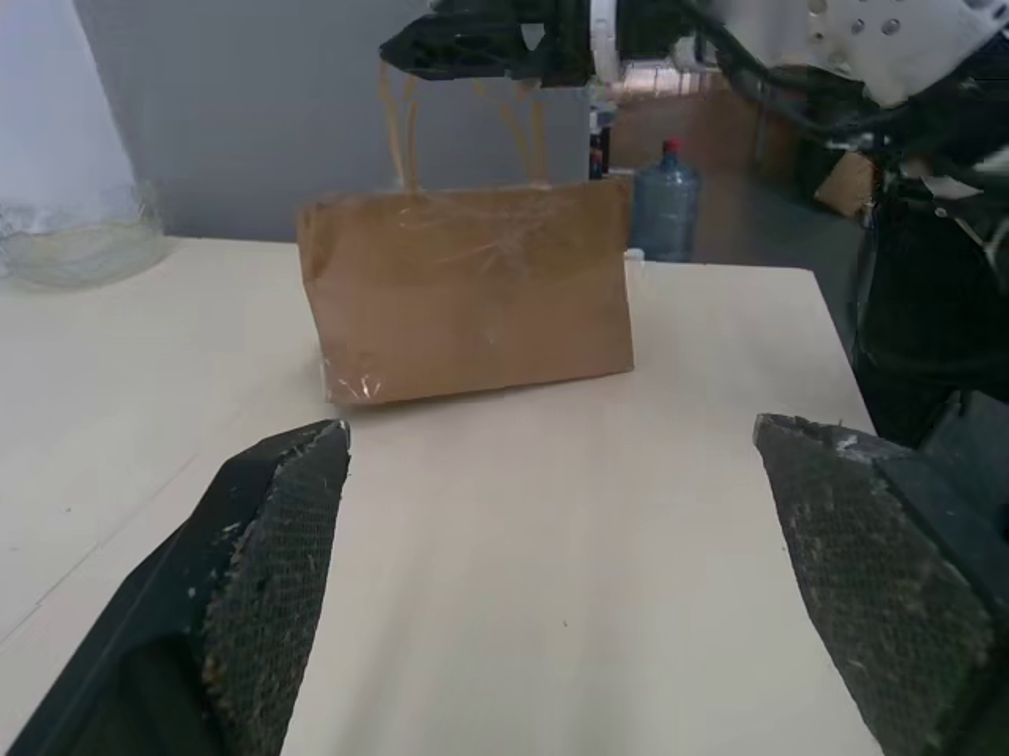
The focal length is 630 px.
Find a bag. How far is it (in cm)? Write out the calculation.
Position in the image: (469, 290)
Edge pixels: (299, 245), (628, 205)
Size in the image = √((628 - 299)² + (245 - 205)²) = 331 px
Physical size ≈ 21.5 cm
Distance = focal length · physical size / size in the image = 630 · 21.5 / 331 = 40.9 cm
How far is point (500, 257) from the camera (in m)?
0.408
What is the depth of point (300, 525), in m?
0.078
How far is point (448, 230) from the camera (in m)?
0.400
